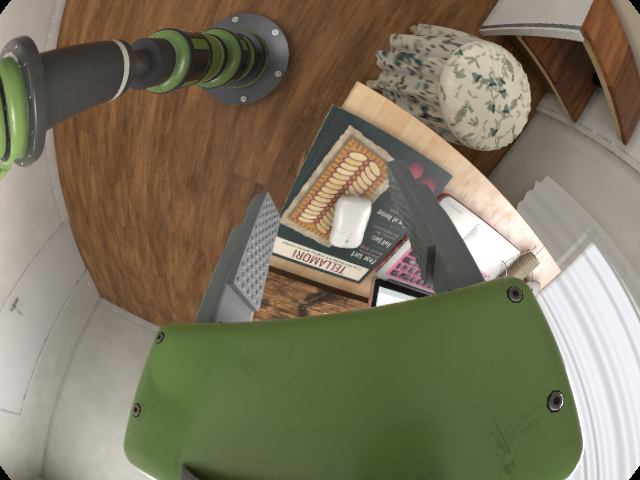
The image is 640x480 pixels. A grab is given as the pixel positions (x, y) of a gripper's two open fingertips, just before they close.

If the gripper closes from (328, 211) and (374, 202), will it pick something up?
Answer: Yes

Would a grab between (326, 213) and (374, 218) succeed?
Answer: Yes

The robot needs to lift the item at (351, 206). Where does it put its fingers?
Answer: [[327, 218], [370, 223]]

